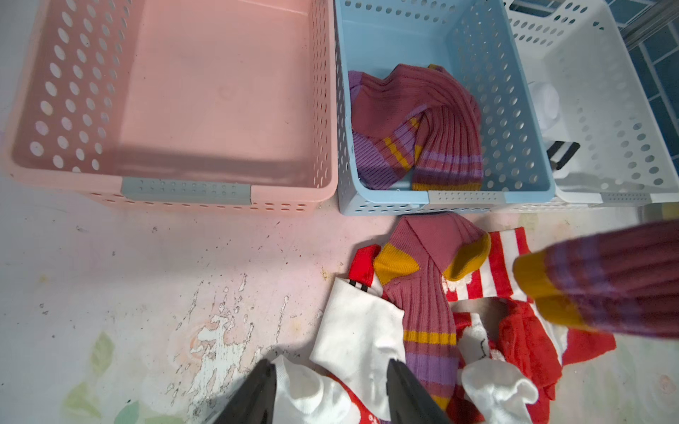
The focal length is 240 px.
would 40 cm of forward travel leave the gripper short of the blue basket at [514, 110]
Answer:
No.
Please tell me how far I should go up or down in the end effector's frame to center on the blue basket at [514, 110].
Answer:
Up 7.7 cm.
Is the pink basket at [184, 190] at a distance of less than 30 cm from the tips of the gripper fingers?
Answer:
Yes.
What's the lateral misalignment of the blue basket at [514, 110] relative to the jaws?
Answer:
Right 20.6 cm.
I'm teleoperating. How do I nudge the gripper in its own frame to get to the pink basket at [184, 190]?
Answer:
Left 10.0 cm, up 3.6 cm and forward 9.1 cm.
